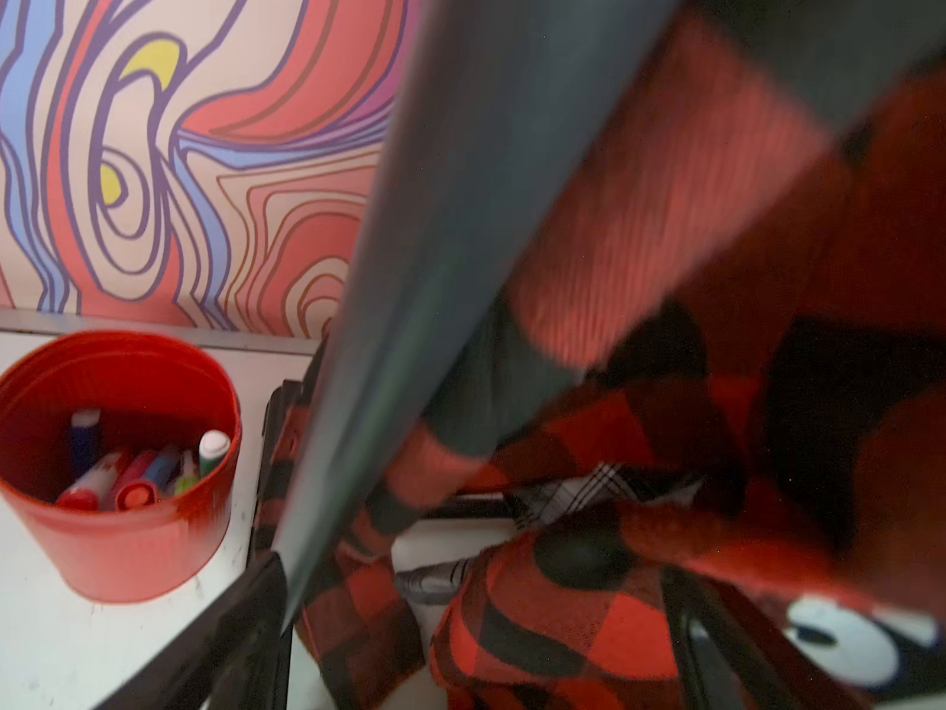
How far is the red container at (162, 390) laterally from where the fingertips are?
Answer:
7.7 in left
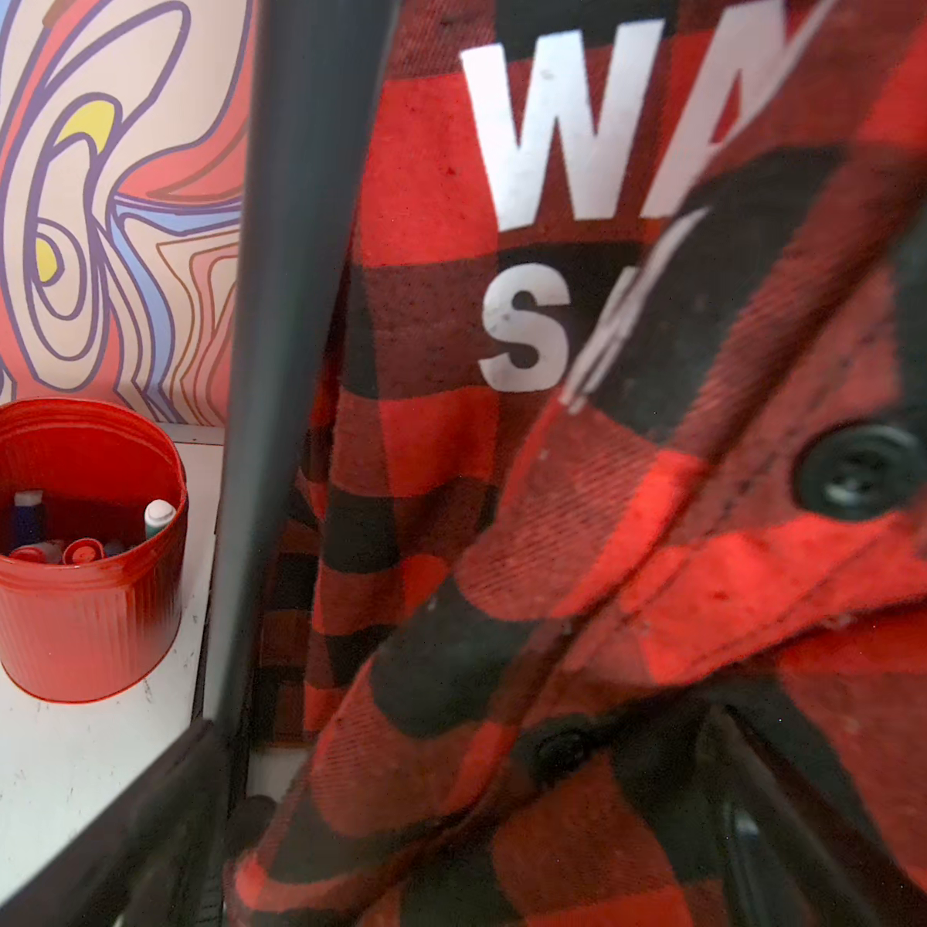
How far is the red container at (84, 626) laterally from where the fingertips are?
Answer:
7.3 in left
